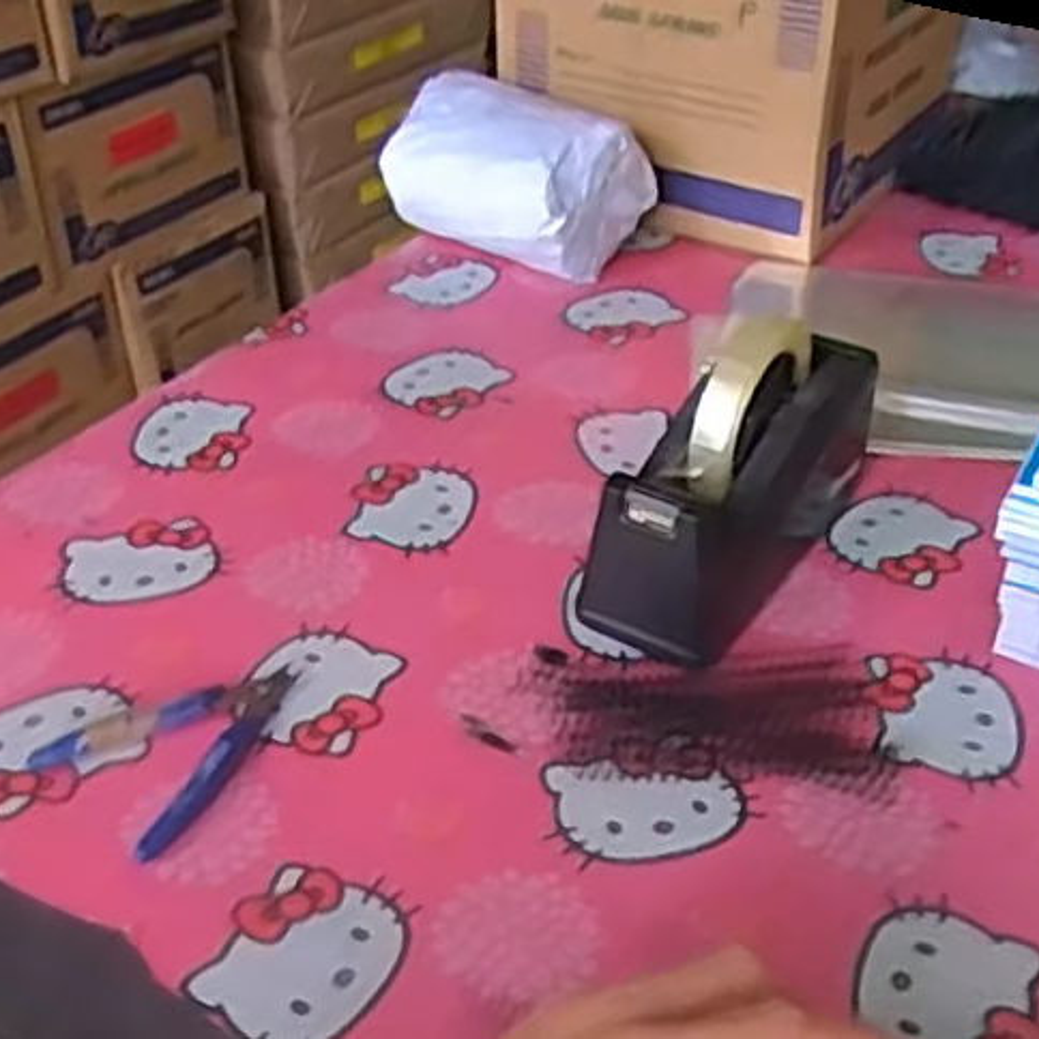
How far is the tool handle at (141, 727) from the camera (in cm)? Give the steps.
Edge pixels: (24, 766), (232, 689)
Real size ≈ 10.2 cm
Size in pixels = √((232 − 24)² + (766 − 689)²) = 222 px
Focal length ≈ 1360 px
Distance = focal length × real size ÷ size in pixels = 1360 × 10.2 ÷ 222 = 62.5 cm
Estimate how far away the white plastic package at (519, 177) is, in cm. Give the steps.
Edge pixels: (394, 130), (645, 215)
Real size ≈ 20.0 cm
Size in pixels = √((645 − 394)² + (215 − 130)²) = 265 px
Distance = focal length × real size ÷ size in pixels = 1360 × 20.0 ÷ 265 = 102.6 cm
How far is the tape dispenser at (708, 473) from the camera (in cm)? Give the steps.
Edge pixels: (849, 342), (606, 637)
Real size ≈ 19.7 cm
Size in pixels = √((849 − 606)² + (637 − 342)²) = 382 px
Distance = focal length × real size ÷ size in pixels = 1360 × 19.7 ÷ 382 = 70.1 cm
